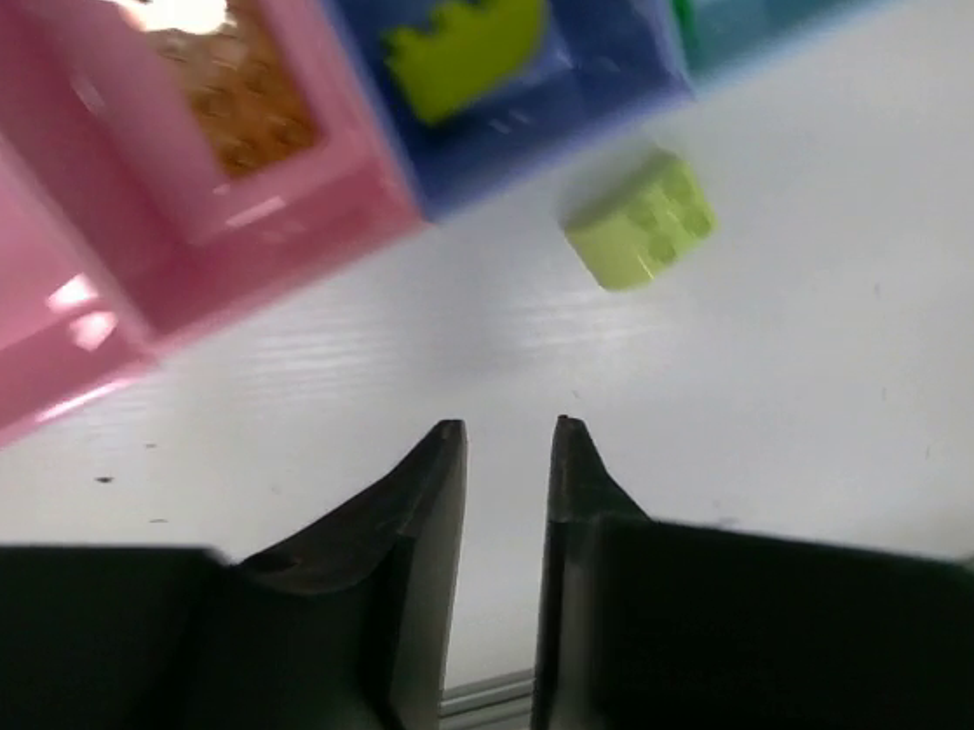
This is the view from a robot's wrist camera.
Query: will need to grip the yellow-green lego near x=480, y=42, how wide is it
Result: Maybe 2.6 cm.
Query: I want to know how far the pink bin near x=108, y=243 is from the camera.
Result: Close to 16.8 cm.
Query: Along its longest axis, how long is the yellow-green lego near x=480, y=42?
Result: My estimate is 4.7 cm.
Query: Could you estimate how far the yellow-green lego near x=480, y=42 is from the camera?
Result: It's about 19.1 cm away.
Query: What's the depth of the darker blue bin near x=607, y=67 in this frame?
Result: 19.9 cm.
